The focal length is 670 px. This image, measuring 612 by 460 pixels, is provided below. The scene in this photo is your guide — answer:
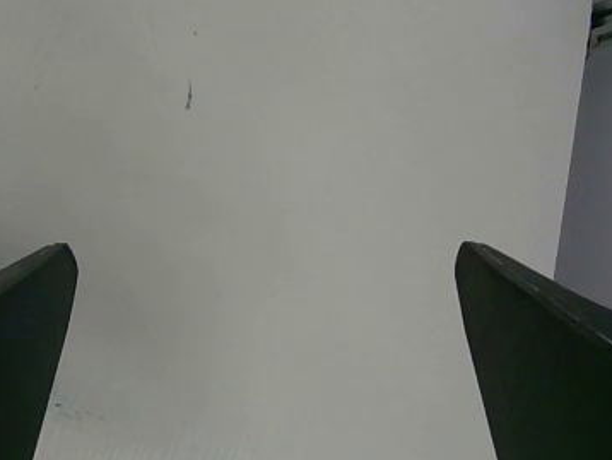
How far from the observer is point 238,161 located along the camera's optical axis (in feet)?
1.041

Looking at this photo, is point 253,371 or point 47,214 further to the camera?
point 253,371

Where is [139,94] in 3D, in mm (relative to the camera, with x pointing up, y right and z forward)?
(60, -74, 289)

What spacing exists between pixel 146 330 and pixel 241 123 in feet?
0.357

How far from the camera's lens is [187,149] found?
30.1cm

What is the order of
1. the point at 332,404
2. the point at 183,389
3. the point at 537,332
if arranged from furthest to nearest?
the point at 332,404 > the point at 183,389 > the point at 537,332

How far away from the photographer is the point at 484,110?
0.442m

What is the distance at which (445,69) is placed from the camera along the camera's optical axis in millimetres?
422

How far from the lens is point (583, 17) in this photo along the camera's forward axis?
53.9 centimetres

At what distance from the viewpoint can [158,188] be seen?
290 mm

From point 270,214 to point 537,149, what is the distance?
0.239 meters

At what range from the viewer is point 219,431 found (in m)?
0.296

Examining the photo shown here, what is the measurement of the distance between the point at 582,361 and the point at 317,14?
29.9 cm

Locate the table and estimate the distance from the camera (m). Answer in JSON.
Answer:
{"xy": [233, 21], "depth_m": 0.325}

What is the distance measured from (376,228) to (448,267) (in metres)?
0.061

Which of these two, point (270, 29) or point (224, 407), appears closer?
point (224, 407)

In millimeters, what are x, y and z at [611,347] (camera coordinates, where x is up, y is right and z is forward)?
(-15, 40, 91)

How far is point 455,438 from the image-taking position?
388 mm
